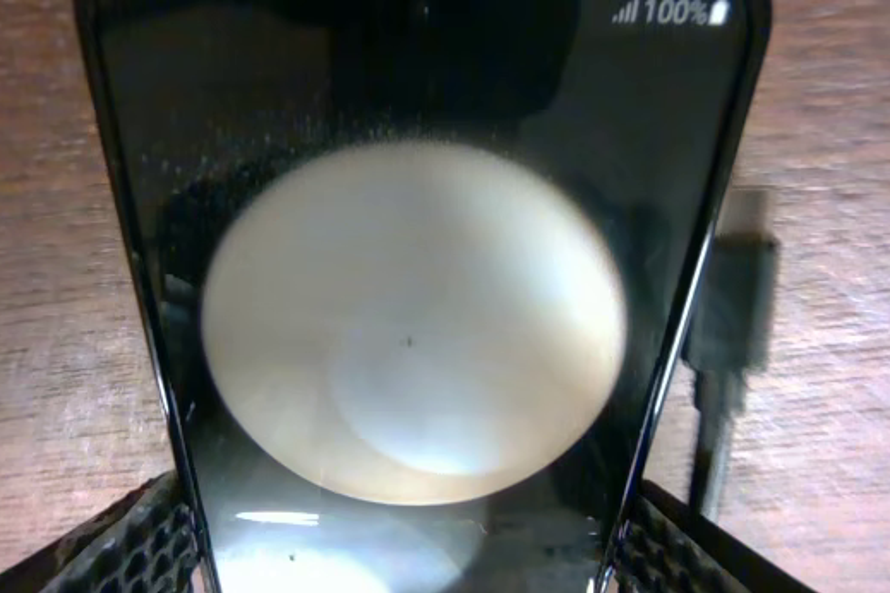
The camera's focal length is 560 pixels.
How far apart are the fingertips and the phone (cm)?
7.0 cm.
